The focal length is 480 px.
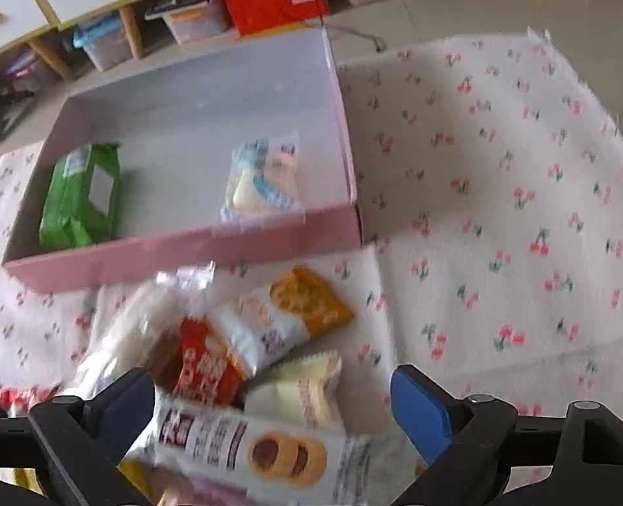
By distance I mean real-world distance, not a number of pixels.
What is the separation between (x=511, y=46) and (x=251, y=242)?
0.283 meters

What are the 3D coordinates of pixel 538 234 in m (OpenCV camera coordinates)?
(0.139, -0.011, 0.274)

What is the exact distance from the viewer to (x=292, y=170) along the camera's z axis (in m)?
0.314

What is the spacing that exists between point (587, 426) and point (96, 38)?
130.8 centimetres

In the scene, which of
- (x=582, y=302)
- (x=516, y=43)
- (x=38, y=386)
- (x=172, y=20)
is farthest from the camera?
(x=172, y=20)

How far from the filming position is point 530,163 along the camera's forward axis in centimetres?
30.2

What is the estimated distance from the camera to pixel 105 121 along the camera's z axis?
42.5 centimetres

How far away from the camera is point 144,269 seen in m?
0.305

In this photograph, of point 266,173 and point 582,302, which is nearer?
point 582,302

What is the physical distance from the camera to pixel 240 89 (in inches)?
16.17

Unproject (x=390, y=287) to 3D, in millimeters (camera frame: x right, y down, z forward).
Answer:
(46, 20, 279)

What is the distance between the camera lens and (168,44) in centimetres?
114.4

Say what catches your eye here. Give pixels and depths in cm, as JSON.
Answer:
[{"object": "red packet", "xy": [207, 363], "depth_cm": 24.8}, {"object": "orange-white packet", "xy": [285, 317], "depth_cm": 26.4}, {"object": "cream sachet", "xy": [302, 392], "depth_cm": 23.9}, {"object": "white cookie packet", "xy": [259, 457], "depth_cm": 19.7}]

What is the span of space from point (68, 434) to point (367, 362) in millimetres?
199

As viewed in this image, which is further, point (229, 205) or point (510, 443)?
point (229, 205)

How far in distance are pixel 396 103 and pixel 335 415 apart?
247mm

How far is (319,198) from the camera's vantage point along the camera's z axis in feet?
1.066

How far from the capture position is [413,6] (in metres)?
1.003
